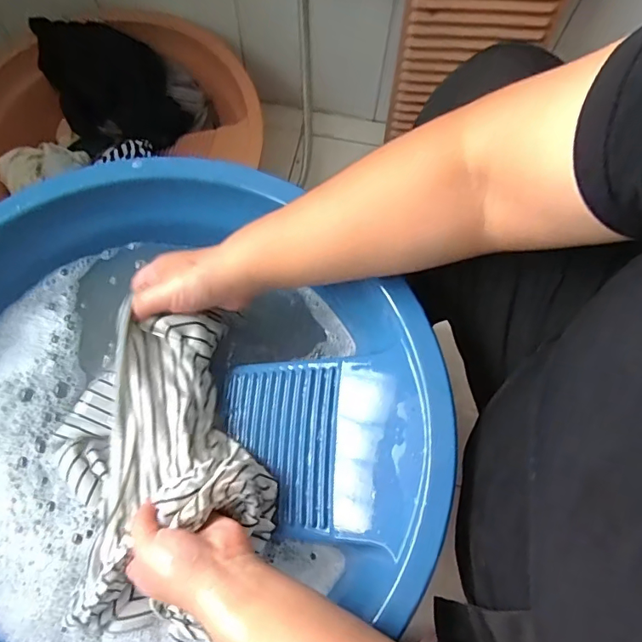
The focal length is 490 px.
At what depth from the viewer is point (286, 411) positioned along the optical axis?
1.417 feet

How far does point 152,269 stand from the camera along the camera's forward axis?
1.433ft

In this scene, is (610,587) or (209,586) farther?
(209,586)

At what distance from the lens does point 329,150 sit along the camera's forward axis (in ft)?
3.342

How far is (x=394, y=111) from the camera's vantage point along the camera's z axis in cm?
81.5

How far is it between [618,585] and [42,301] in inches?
20.16

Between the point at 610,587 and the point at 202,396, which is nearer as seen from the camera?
the point at 610,587

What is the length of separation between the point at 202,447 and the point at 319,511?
4.36 inches

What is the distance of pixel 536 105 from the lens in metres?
0.289

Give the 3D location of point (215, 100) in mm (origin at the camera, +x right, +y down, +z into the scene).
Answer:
(-187, -379, 922)

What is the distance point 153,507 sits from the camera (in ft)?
1.110

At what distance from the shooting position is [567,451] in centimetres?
22.8

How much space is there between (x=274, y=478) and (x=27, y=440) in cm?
23.3

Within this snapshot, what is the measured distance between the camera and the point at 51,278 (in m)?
0.492

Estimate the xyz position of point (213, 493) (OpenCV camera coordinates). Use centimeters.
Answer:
(-8.0, 13.0, 34.8)

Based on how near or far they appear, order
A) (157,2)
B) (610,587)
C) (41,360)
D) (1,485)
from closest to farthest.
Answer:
(610,587) < (1,485) < (41,360) < (157,2)

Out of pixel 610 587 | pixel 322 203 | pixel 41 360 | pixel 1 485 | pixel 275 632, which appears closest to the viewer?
pixel 610 587

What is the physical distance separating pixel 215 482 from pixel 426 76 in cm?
66.3

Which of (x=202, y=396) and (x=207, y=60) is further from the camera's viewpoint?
(x=207, y=60)

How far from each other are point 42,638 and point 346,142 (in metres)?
0.934

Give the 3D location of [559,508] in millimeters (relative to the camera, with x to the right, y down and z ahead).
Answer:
(113, 90, 223)

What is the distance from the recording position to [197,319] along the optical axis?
437mm

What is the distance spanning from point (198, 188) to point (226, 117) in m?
0.507
